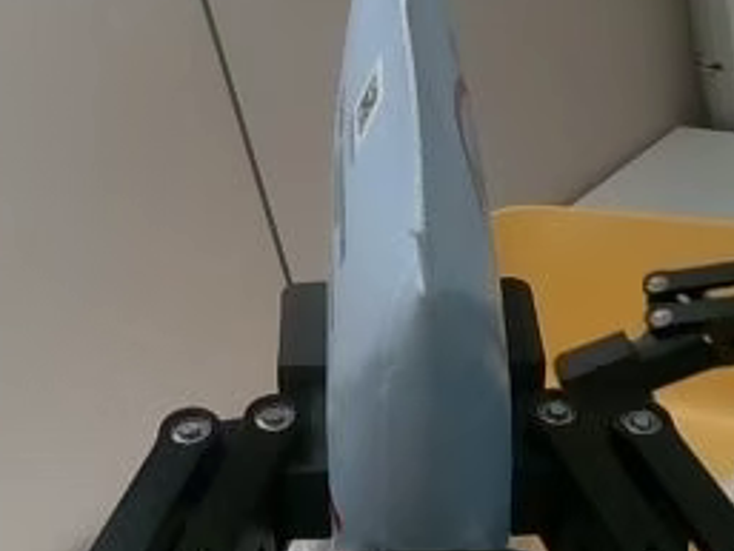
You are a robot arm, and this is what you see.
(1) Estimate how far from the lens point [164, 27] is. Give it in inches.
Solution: approximately 25in
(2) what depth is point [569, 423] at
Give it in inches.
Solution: approximately 6in
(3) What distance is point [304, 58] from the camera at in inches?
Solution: approximately 28in
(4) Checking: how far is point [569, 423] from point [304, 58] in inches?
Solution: approximately 23in
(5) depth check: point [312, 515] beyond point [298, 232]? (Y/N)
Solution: N
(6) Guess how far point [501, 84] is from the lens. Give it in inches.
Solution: approximately 34in
